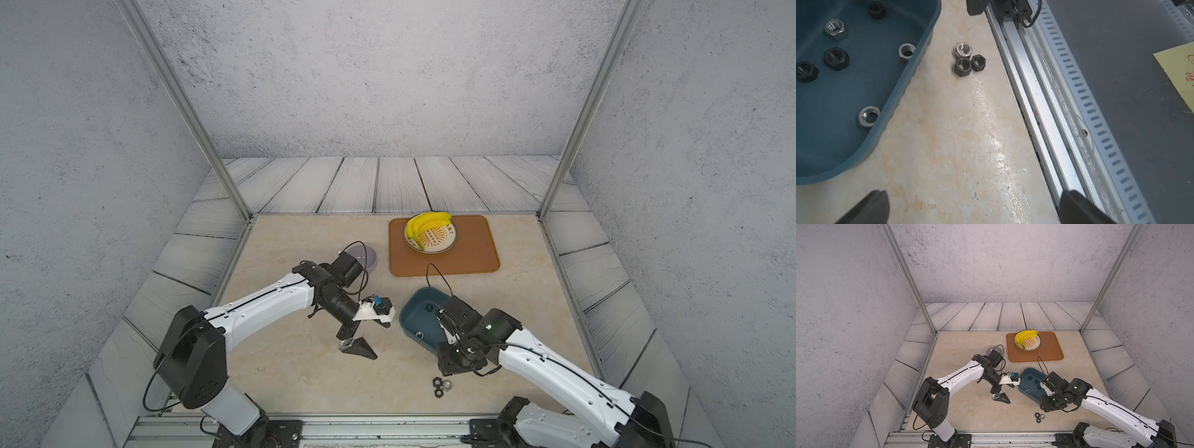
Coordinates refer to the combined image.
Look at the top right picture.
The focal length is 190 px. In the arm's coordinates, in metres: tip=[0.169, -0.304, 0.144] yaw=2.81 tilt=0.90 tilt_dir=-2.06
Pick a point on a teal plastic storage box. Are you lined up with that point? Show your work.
Teal plastic storage box: pixel (937, 5)
Where the gripper would land, going straight down: (946, 186)
Error right in the image ~ -0.024 m
Error up in the image ~ 0.187 m
Image right, in the arm's axes = (cos(yaw), sin(yaw)) = (cos(2.81), sin(2.81)) = (-0.946, 0.326)
Image up, in the arm's axes = (-sin(yaw), cos(yaw)) = (-0.326, -0.946)
Move = error right * image right + error up * image up = -0.024 * (-0.946, 0.326) + 0.187 * (-0.326, -0.946) = (-0.038, -0.185) m
Target = tip + move = (0.169, -0.304) + (-0.038, -0.185) = (0.131, -0.489) m
Distance to move = sqrt((-0.038)**2 + (-0.185)**2) = 0.189 m
Lined up (within 0.02 m)? 0.189 >= 0.02, so no
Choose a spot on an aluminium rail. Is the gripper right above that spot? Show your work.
Aluminium rail: pixel (1028, 85)
Where the gripper would land, going straight down: (946, 186)
Error right in the image ~ 0.120 m
Error up in the image ~ 0.128 m
Image right, in the arm's axes = (cos(yaw), sin(yaw)) = (cos(2.81), sin(2.81)) = (-0.946, 0.326)
Image up, in the arm's axes = (-sin(yaw), cos(yaw)) = (-0.326, -0.946)
Move = error right * image right + error up * image up = 0.120 * (-0.946, 0.326) + 0.128 * (-0.326, -0.946) = (-0.155, -0.082) m
Target = tip + move = (0.169, -0.304) + (-0.155, -0.082) = (0.014, -0.386) m
Distance to move = sqrt((-0.155)**2 + (-0.082)**2) = 0.175 m
Lined up (within 0.02 m)? 0.175 >= 0.02, so no
